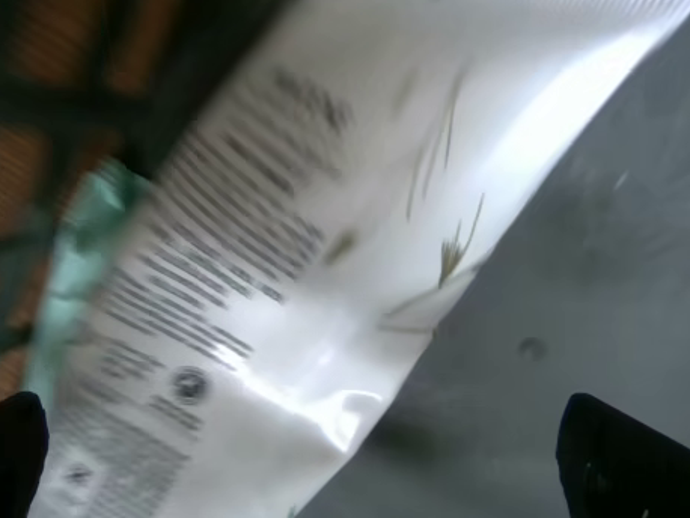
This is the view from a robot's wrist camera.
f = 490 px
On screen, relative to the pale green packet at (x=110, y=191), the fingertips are lower.
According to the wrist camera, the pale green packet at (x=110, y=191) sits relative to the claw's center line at 3.0 centimeters up.
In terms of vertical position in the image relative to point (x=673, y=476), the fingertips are further up.
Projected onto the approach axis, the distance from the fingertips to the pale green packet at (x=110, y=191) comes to 4.8 centimeters.
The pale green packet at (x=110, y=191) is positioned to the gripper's left.
